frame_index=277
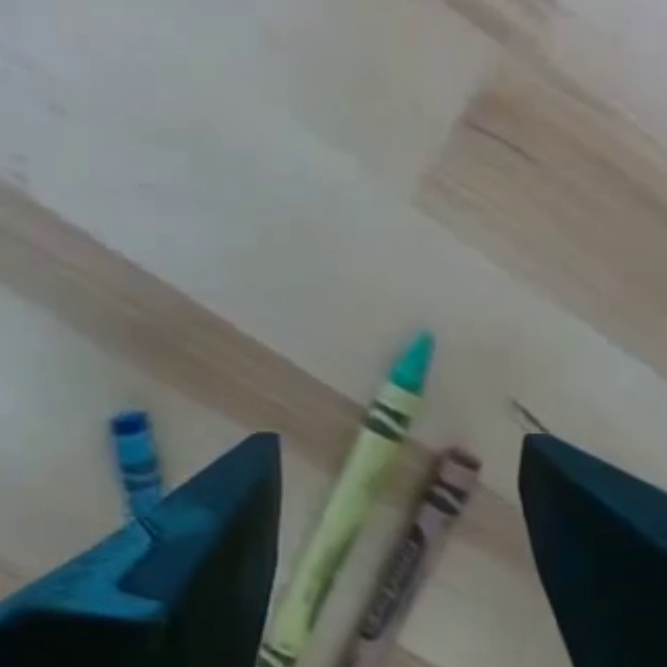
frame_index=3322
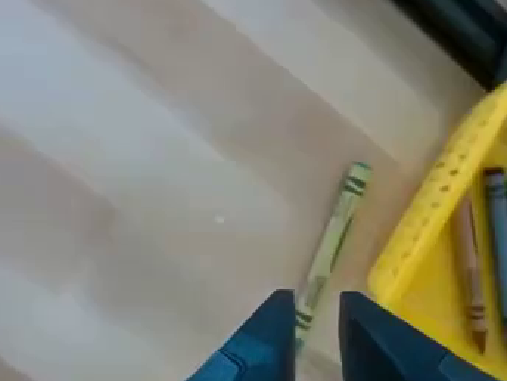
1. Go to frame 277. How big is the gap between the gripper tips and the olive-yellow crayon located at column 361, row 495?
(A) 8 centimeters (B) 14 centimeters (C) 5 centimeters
C
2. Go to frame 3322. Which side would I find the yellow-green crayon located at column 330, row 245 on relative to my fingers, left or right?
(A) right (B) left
A
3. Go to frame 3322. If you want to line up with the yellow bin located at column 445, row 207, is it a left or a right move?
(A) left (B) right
B
